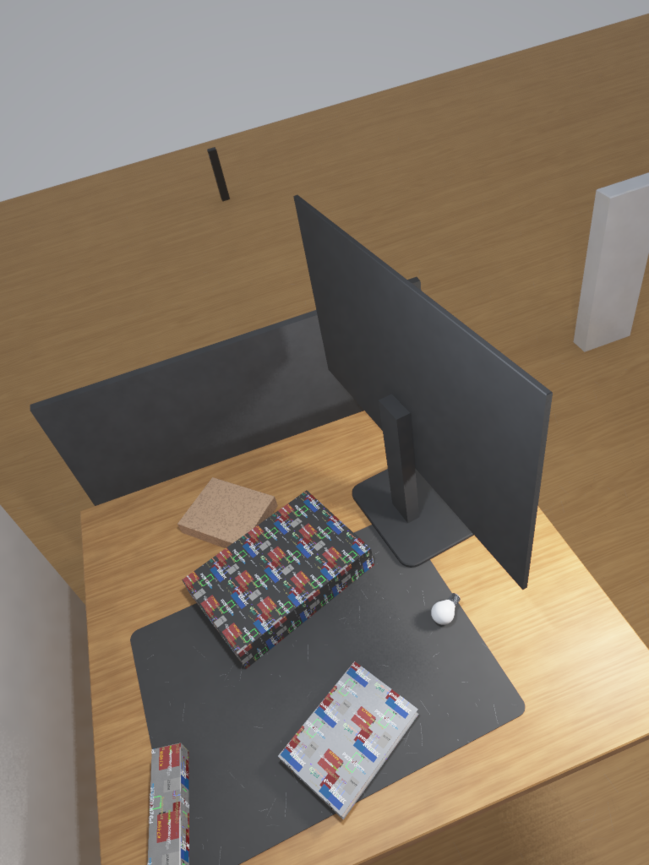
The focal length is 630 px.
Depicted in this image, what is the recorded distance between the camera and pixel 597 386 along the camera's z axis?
234.6 cm

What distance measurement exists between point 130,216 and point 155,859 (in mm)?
3948

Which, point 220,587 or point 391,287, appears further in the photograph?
point 220,587

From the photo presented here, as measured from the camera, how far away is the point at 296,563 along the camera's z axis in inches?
42.62

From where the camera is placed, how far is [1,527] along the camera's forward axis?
1.23 m

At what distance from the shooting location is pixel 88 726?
1308 millimetres

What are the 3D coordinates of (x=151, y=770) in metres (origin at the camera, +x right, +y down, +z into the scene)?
(-0.247, 0.483, 0.895)

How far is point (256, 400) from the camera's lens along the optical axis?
1443 mm

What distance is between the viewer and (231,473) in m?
1.33

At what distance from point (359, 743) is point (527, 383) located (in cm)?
57.7

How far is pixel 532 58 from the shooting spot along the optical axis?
16.265ft

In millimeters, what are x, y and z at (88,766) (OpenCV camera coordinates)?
(-467, 660, 1240)

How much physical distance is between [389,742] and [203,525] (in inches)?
20.59

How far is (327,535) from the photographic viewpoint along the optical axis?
1.11 m

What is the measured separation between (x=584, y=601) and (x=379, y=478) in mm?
428

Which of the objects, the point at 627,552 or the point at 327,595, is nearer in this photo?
the point at 327,595

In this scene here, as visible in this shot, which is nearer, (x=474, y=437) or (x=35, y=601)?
(x=474, y=437)
